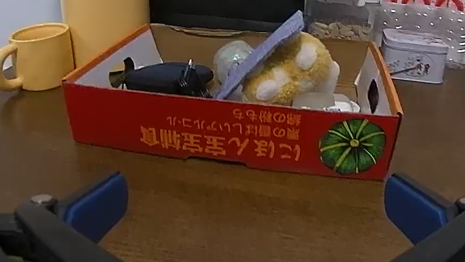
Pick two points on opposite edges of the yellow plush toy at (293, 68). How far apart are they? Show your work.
Actual span ≈ 9.3 cm
Edges: (244, 81), (331, 59)
Span in the image = sqrt((331 - 244)^2 + (81 - 59)^2) = 90 px
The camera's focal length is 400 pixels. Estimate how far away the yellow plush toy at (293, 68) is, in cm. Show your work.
Depth = focal length * actual span / span in the image = 400 * 9.3 / 90 = 41.3 cm
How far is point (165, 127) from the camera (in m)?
0.36
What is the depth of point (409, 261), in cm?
6.4
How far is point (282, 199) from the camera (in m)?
0.33
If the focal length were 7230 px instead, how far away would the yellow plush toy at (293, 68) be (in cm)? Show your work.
Depth = focal length * actual span / span in the image = 7230 * 9.3 / 90 = 747.1 cm
